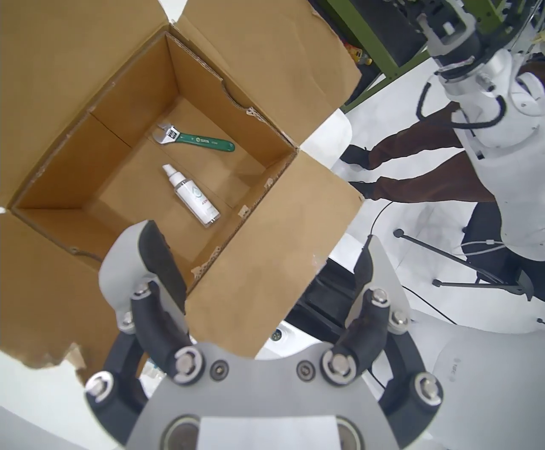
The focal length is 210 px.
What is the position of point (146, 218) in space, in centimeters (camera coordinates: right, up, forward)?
(-22.6, 1.7, 38.3)

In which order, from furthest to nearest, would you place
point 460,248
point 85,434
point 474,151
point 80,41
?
1. point 460,248
2. point 85,434
3. point 474,151
4. point 80,41

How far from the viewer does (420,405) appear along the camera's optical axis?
57mm

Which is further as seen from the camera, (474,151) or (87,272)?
(474,151)

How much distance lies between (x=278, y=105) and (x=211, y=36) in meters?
0.111

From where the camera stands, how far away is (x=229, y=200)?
0.421m

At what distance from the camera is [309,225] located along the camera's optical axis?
0.273 meters

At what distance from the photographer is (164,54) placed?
0.259 meters

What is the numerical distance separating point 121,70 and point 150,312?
0.993 ft

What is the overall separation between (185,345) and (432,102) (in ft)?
6.636

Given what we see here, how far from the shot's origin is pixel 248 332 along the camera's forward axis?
0.262 metres

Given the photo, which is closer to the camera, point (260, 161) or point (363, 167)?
point (260, 161)

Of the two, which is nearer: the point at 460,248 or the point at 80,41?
the point at 80,41

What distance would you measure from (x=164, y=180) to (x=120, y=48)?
0.678 ft

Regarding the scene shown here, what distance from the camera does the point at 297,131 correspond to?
27.3 cm

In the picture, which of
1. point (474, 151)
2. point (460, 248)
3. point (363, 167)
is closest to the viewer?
point (474, 151)

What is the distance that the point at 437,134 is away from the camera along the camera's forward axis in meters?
0.743

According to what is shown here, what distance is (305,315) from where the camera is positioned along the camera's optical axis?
880mm

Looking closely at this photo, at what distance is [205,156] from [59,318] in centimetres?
32.6

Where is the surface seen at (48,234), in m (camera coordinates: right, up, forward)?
(-0.259, -0.009, 0.227)

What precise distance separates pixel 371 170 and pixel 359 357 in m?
1.448

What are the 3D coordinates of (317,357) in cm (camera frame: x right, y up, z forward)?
(1.5, -3.8, 5.8)

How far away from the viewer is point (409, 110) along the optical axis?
1316mm
